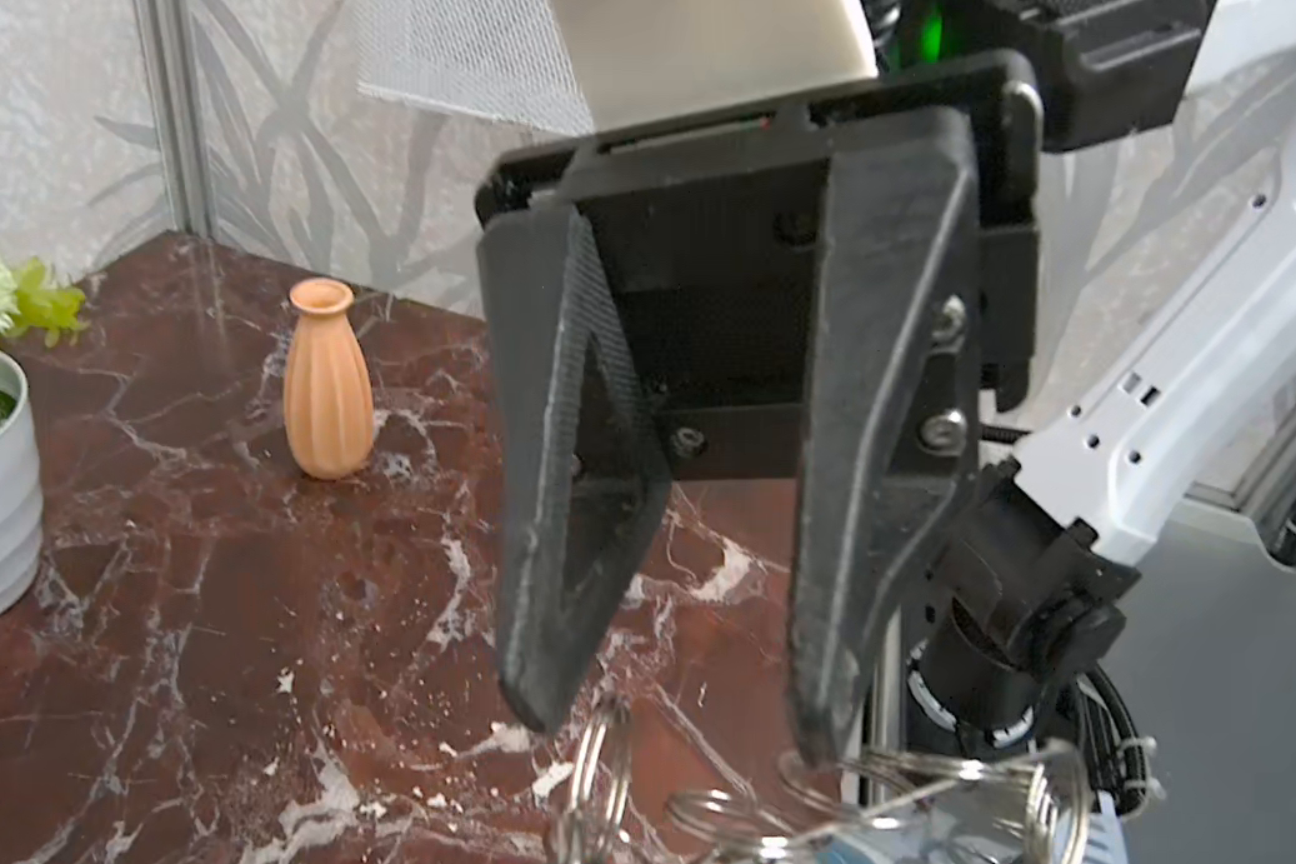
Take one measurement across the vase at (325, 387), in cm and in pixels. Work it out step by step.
True size ≈ 13.0 cm
Endpoints: (312, 279), (336, 478)
Size in pixels = √((336 − 312)² + (478 − 279)²) = 200 px
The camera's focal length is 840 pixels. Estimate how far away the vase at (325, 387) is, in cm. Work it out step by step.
Depth = focal length × true size / size in pixels = 840 × 13.0 / 200 = 54.6 cm
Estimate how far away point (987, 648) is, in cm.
44.5
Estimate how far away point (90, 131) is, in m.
0.767
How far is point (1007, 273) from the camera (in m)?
0.153
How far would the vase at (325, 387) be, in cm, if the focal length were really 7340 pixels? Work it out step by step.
Depth = focal length × true size / size in pixels = 7340 × 13.0 / 200 = 477.1 cm
